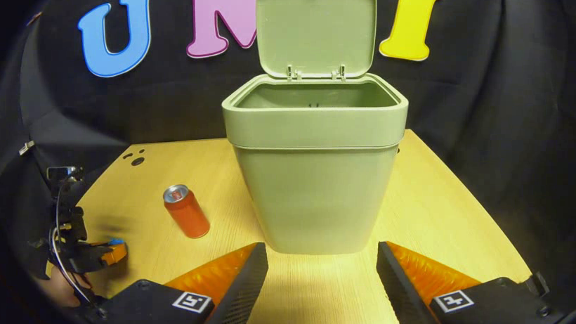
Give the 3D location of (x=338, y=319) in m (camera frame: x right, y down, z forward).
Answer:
(0.061, 0.265, 0.248)

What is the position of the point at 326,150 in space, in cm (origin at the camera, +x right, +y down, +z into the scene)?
(3.8, -1.3, 22.1)

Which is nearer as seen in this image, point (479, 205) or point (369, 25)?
point (369, 25)

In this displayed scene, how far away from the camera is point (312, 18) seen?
0.288 meters

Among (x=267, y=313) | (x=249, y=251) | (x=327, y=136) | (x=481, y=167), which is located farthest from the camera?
(x=481, y=167)

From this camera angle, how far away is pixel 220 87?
0.592 meters

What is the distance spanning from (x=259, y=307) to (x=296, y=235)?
0.150m

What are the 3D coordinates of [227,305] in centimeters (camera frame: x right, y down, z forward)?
(-3.0, 7.1, 7.7)

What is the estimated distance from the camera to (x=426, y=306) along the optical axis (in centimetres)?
6.2

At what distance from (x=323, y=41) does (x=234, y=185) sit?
0.423 meters

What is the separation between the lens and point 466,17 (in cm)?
35.4

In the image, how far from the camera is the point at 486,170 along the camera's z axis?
0.577 metres

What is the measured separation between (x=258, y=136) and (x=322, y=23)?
0.801 feet

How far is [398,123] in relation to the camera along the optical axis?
0.203 m

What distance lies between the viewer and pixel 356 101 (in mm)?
375

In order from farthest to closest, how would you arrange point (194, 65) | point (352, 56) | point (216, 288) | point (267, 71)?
point (194, 65)
point (267, 71)
point (352, 56)
point (216, 288)

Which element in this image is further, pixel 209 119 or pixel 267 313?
pixel 209 119

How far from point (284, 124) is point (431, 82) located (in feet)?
1.956

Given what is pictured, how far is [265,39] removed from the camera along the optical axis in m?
0.319

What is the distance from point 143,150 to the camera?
30.40 inches

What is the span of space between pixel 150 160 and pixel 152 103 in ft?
0.742

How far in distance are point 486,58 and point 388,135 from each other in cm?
66.5

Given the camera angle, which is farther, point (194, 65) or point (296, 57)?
point (194, 65)
